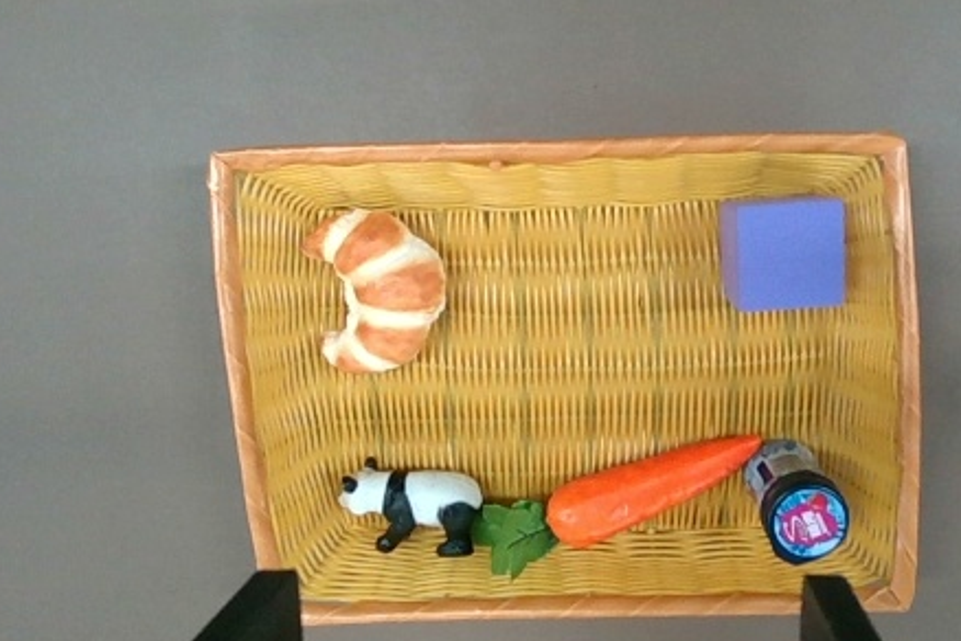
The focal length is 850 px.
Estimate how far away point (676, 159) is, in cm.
48.5
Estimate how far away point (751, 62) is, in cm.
53.4
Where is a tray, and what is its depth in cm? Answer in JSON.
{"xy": [564, 161], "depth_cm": 48.4}
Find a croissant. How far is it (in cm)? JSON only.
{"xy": [382, 288], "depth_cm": 49.4}
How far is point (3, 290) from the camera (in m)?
0.548
